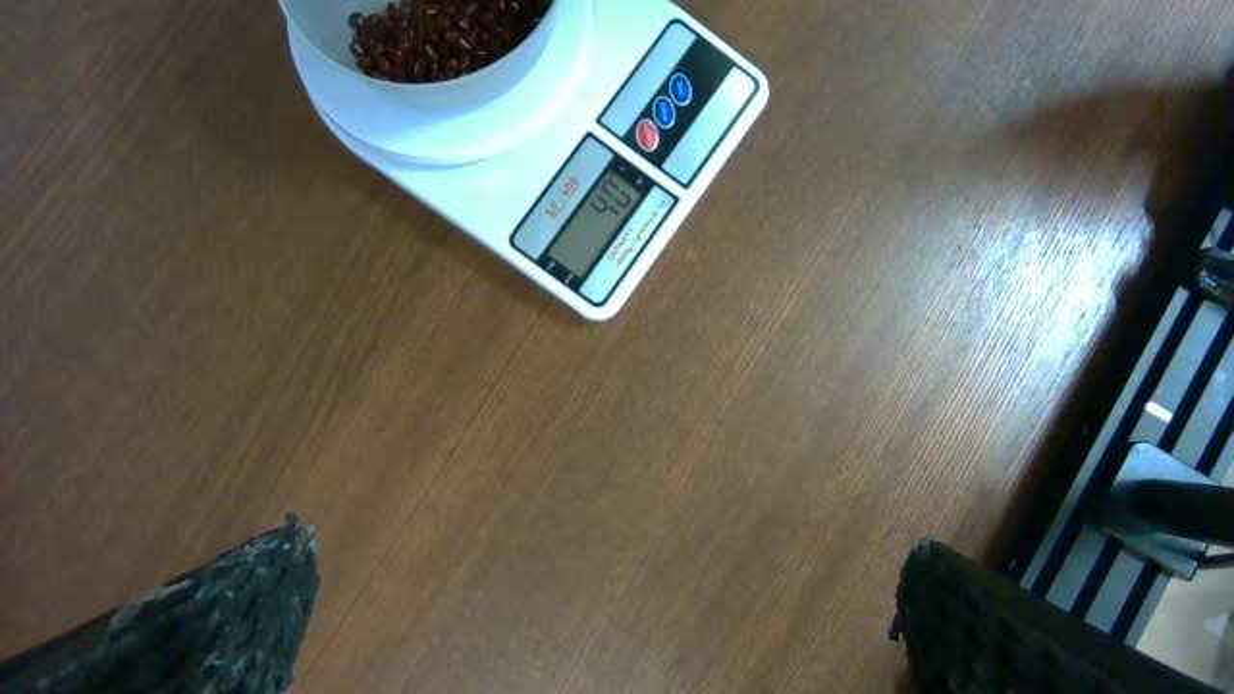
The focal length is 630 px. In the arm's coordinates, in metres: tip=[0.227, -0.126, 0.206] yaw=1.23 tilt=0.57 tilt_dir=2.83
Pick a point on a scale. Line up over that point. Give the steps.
Scale: pixel (563, 160)
Where the gripper would land: (625, 467)
Gap right in the image ~ -0.030 m
Gap up in the image ~ 0.147 m
Image right, in the arm's axes = (cos(yaw), sin(yaw)) = (cos(1.23), sin(1.23)) = (0.334, 0.942)
Image up, in the arm's axes = (-sin(yaw), cos(yaw)) = (-0.942, 0.334)
Move = gap right * image right + gap up * image up = -0.030 * (0.334, 0.942) + 0.147 * (-0.942, 0.334) = (-0.148, 0.021) m
Goal = tip + move = (0.227, -0.126) + (-0.148, 0.021) = (0.079, -0.105) m
Distance to move = sqrt((-0.148)**2 + 0.021**2) = 0.149 m
Lined up already (within 0.02 m)? 0.149 >= 0.02, so no
